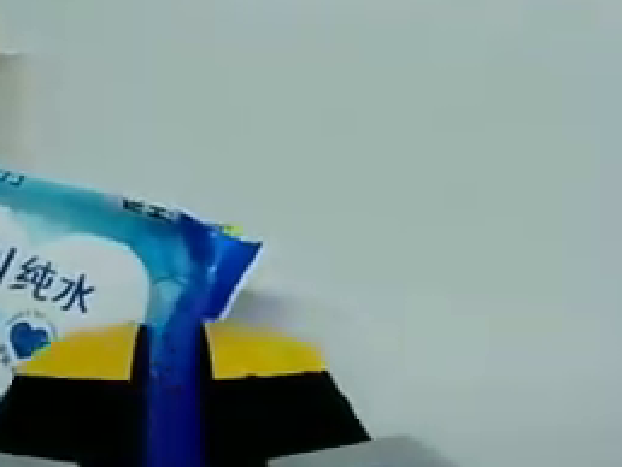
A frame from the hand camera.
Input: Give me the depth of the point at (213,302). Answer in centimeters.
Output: 16.7 cm
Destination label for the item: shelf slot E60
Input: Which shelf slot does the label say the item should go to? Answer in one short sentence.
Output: The item should go to shelf slot E60.
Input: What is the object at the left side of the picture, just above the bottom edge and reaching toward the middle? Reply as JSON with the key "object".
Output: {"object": "soft plastic pack of wipes"}
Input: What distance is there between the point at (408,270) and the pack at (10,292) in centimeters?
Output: 15.7 cm
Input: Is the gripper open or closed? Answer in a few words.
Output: Mostly closed, gripping something
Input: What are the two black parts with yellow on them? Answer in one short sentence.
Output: They are the fingers of the gripper.
